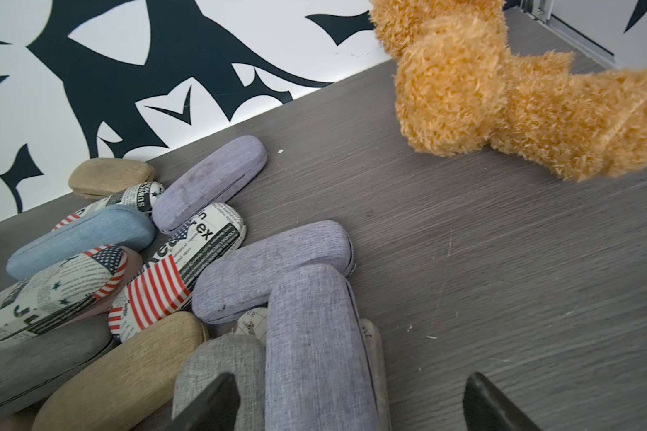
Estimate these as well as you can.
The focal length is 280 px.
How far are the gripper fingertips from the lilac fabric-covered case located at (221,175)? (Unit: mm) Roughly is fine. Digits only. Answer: 314
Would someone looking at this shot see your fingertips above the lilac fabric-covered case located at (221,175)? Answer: no
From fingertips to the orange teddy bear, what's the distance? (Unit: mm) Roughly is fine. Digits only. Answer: 218
